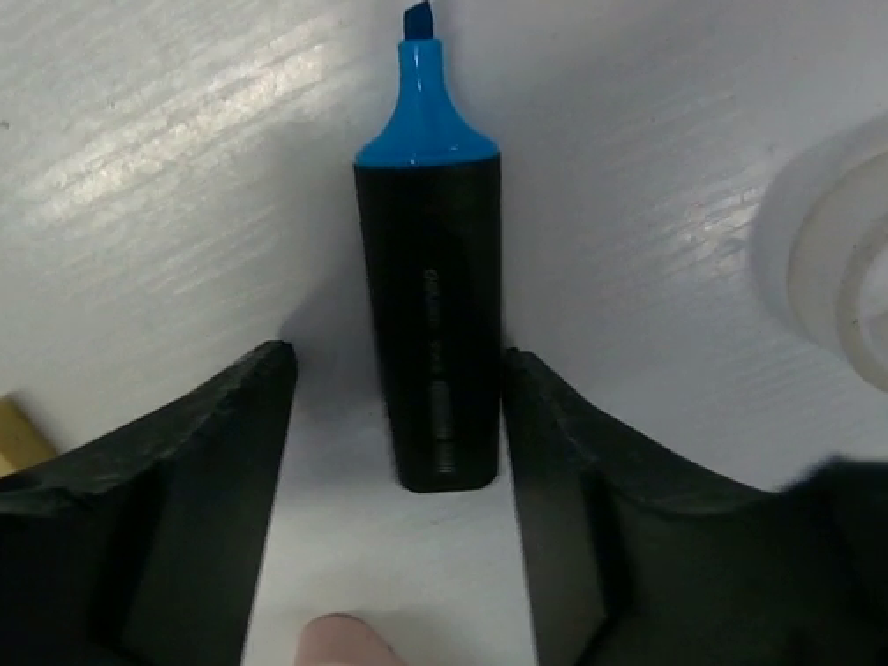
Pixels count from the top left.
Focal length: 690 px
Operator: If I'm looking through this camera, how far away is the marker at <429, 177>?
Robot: About 124 mm.
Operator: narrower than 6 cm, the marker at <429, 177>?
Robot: yep
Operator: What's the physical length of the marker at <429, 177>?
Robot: My estimate is 99 mm.
